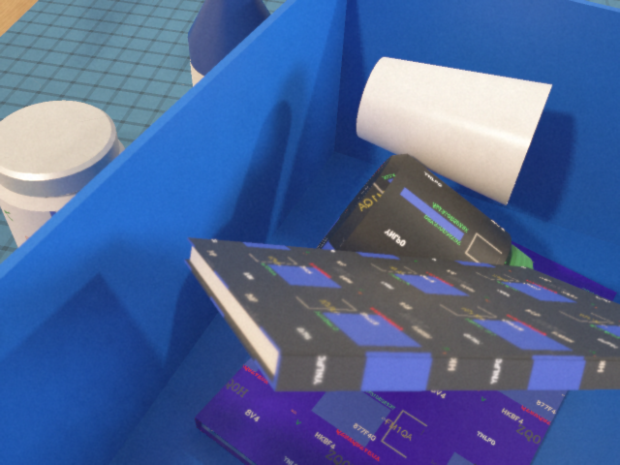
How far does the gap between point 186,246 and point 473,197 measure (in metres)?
0.253

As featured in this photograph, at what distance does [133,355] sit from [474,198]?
0.292 m

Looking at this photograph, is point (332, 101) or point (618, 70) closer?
point (618, 70)

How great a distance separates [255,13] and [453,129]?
158mm

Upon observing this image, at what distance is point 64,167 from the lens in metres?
0.309

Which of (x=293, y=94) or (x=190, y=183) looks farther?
(x=293, y=94)

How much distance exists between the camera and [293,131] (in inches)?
16.93

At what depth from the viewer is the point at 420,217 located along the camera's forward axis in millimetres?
321

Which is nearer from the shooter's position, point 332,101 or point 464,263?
point 464,263

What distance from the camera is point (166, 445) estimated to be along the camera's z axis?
35.5cm

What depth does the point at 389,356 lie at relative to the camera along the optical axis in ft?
0.541

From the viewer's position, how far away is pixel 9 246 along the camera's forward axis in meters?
0.453

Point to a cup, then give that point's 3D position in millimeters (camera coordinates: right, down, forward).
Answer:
(453, 121), at (75, -58, 337)

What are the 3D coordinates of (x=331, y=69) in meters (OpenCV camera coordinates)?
(0.016, -0.116, 0.459)

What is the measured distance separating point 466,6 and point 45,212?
278 millimetres

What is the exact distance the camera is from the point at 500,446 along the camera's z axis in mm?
349

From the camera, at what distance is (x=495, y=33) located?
0.408m

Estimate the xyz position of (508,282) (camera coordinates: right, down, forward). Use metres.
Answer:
(0.086, 0.022, 0.280)
